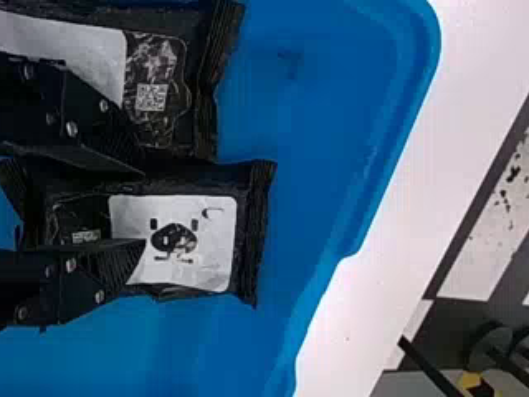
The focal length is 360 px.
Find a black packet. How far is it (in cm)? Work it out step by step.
Pixel: (195, 202)
Endpoints: (25, 231), (263, 233)
Span in the image = √((263 - 25)² + (233 - 231)²) = 238 px
Actual span ≈ 11.9 cm
Distance = focal length · actual span / span in the image = 360 · 11.9 / 238 = 18.0 cm
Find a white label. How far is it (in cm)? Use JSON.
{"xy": [184, 224], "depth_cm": 19.1}
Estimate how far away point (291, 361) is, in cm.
20.4
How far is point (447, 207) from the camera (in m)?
0.311
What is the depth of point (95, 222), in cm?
18.0
